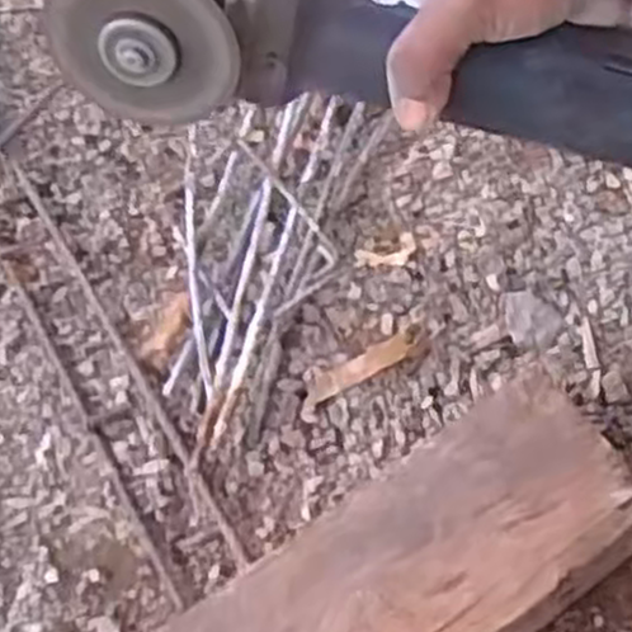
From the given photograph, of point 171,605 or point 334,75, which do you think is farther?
point 171,605

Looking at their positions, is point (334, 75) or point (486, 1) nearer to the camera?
point (486, 1)

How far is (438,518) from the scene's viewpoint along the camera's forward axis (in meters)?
0.510

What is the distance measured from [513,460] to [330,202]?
23.8 centimetres

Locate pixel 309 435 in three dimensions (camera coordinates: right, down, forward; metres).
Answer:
(-0.003, 0.068, 0.605)

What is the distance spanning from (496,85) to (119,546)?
0.338 metres

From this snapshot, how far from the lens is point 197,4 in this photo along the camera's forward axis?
37.7cm

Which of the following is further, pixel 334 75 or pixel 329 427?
pixel 329 427

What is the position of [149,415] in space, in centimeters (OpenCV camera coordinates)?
(-9.7, 5.7, 62.0)

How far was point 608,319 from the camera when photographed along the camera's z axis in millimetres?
614

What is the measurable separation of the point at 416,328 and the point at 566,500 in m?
0.157

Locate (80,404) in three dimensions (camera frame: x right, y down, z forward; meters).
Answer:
(-0.140, 0.051, 0.635)

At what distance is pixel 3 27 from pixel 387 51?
1.736 ft

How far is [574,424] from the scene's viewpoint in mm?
528

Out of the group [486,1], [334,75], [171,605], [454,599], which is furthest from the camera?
[171,605]

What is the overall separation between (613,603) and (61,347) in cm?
35.9

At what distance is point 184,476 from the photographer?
1.955ft

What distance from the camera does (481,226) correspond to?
0.658 metres

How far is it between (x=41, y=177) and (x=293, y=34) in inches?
15.29

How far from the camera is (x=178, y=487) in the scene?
23.48 inches

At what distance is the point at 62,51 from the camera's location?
1.303ft

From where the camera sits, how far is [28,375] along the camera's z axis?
2.140ft

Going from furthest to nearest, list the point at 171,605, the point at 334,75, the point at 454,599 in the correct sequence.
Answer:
the point at 171,605
the point at 454,599
the point at 334,75
